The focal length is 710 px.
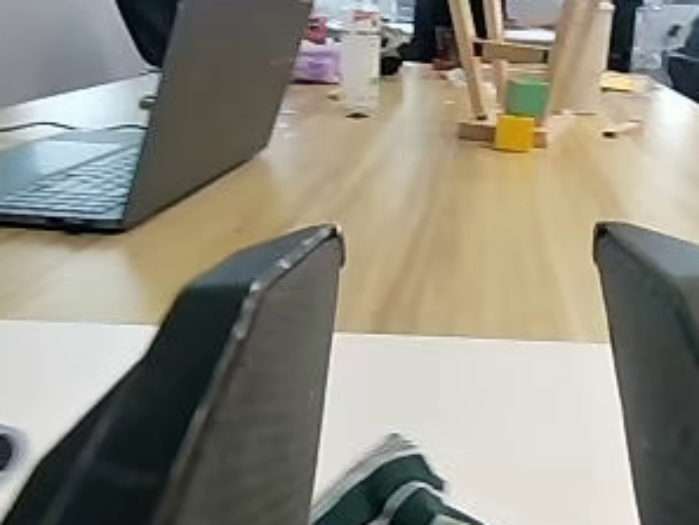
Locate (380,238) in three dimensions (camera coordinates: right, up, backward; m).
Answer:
(0.027, 0.020, -0.605)

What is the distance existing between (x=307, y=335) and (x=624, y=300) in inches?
1.50

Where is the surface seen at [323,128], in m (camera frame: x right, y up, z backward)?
(-0.037, 0.203, -1.081)

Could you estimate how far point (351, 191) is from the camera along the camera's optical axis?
0.755m

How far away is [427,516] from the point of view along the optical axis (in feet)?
0.760

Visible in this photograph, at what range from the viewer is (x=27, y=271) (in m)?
0.530

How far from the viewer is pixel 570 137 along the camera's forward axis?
3.632 feet

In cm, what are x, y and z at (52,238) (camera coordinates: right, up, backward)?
(-22.7, 1.9, -59.1)

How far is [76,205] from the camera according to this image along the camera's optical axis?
0.637 meters

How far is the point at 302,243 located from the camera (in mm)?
88

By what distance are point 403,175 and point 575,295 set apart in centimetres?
38.1

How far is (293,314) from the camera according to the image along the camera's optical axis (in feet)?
0.265

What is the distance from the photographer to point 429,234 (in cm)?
61.1

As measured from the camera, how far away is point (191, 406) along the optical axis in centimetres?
6.4

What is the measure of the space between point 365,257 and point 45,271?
224mm

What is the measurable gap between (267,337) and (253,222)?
0.576m
